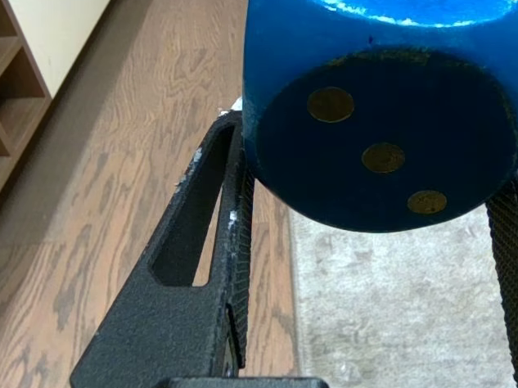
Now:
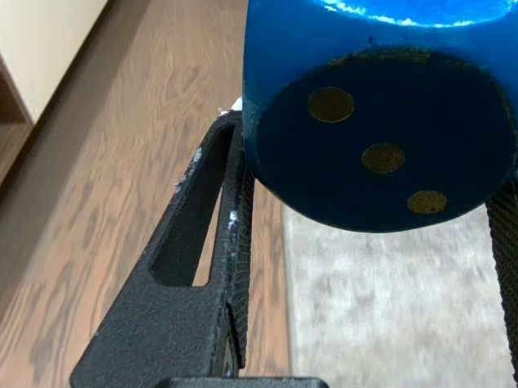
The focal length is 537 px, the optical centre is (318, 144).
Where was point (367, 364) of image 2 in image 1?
[365, 310]
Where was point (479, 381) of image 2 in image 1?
[470, 324]
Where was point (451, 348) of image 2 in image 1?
[443, 296]
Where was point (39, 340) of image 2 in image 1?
[61, 292]
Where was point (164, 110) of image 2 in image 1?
[173, 88]
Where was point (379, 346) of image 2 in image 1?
[376, 295]
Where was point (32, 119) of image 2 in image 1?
[50, 93]
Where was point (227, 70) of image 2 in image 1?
[232, 53]
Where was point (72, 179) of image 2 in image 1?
[87, 151]
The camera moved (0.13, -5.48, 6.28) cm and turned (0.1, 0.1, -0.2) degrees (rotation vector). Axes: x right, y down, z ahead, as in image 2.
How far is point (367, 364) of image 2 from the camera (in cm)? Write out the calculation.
Same point in image 1: (365, 310)
Lens distortion: small
Corrected for the turn = (365, 310) rotated by (-0.1, -0.1, 0.2) degrees = (363, 311)
Disparity in y = 311 - 364 = -53 px
Pixels from centre = 311 - 144 = 167 px
Depth = (focal length × move down - pixels from centre × move ahead) / disparity = (537 × (-5.48) - 167 × 6.28) / (-53) = (-2942.76 - 1048.76) / (-53) = -3991.52 / (-53) = 75.3 cm
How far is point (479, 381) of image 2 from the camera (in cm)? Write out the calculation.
Same point in image 1: (470, 324)
Lens distortion: small
Corrected for the turn = (470, 324) rotated by (-0.1, -0.1, 0.2) degrees = (468, 325)
Disparity in y = 325 - 381 = -56 px
Pixels from centre = 325 - 144 = 181 px
Depth = (focal length × move down - pixels from centre × move ahead) / disparity = (537 × (-5.48) - 181 × 6.28) / (-56) = (-2942.76 - 1136.68) / (-56) = -4079.44 / (-56) = 72.8 cm
